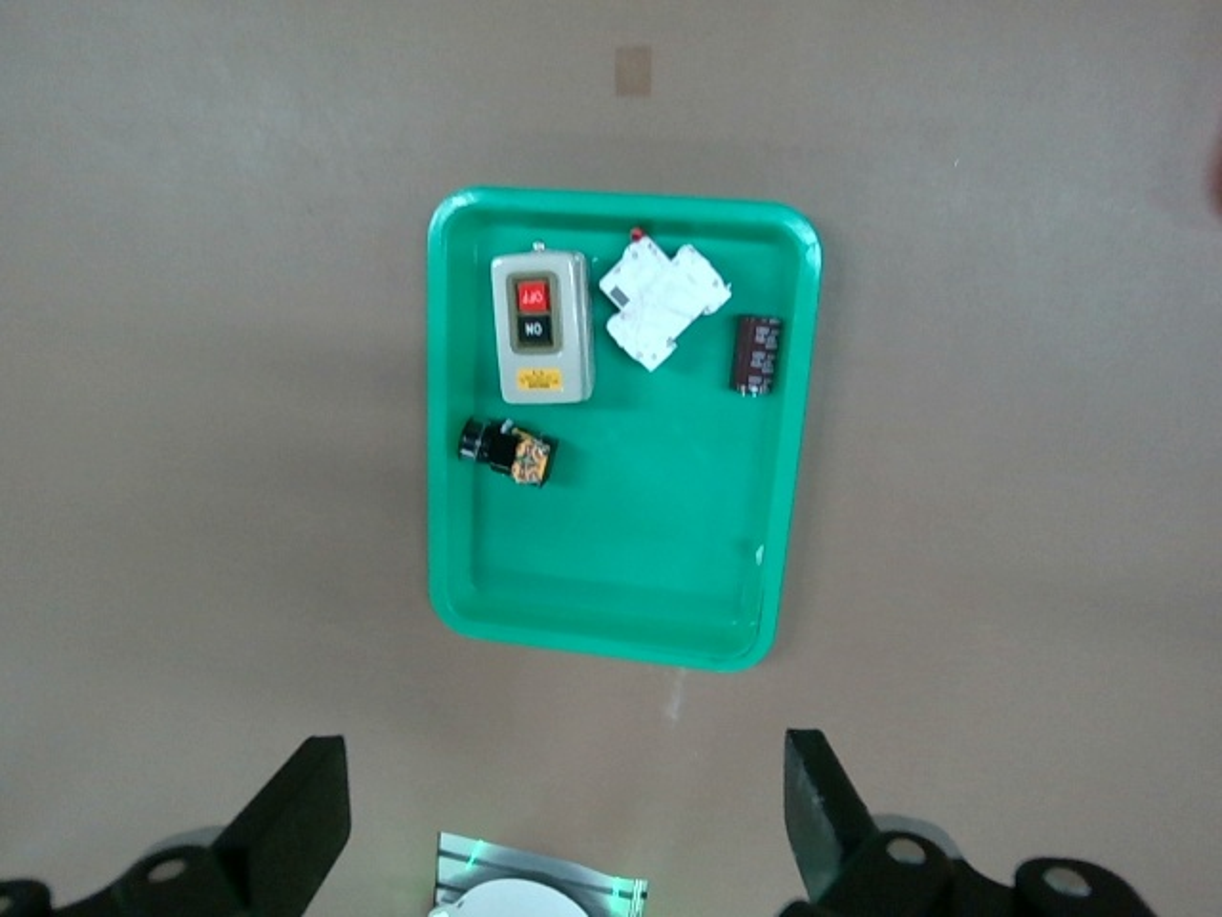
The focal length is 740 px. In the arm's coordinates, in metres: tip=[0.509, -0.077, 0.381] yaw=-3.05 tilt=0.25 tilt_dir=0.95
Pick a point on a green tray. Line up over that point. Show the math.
Green tray: pixel (631, 554)
Spot straight below the gripper: (691, 405)
Gap right in the image ≈ -0.046 m
Gap up in the image ≈ -0.117 m
Image right, in the arm's axes = (cos(yaw), sin(yaw)) = (cos(-3.05), sin(-3.05)) = (-0.996, -0.091)
Image up, in the arm's axes = (-sin(yaw), cos(yaw)) = (0.091, -0.996)
Move = gap right · image right + gap up · image up = -0.046 · (-0.996, -0.091) + (-0.117) · (0.091, -0.996) = (0.035, 0.121) m
Target = tip + move = (0.509, -0.077) + (0.035, 0.121) = (0.544, 0.044) m
Length of the move = √(0.035² + 0.121²) = 0.126 m
Lined up before the move (within 0.02 m)? 0.126 ≥ 0.02, so no
